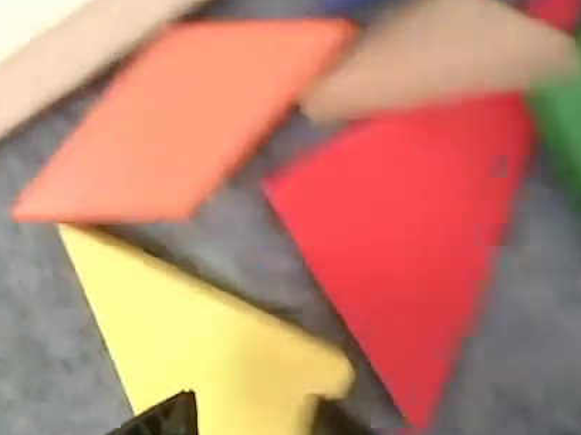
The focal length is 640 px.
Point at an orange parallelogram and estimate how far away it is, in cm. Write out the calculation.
Location: (185, 115)
Edge pixels: (127, 69), (234, 168)
Apparent size = sqrt((234 - 127)^2 + (168 - 69)^2) = 146 px
True size: about 2.7 cm
Depth = focal length * true size / apparent size = 640 * 2.7 / 146 = 11.8 cm
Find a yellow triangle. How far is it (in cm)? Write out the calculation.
Location: (220, 348)
Edge pixels: (133, 408), (312, 335)
Apparent size = sqrt((312 - 133)^2 + (408 - 335)^2) = 193 px
True size: about 4.2 cm
Depth = focal length * true size / apparent size = 640 * 4.2 / 193 = 13.9 cm
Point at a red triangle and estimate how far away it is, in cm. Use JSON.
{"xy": [418, 228], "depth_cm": 13.2}
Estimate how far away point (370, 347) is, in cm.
14.1
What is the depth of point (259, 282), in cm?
14.0
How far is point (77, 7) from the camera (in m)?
0.117
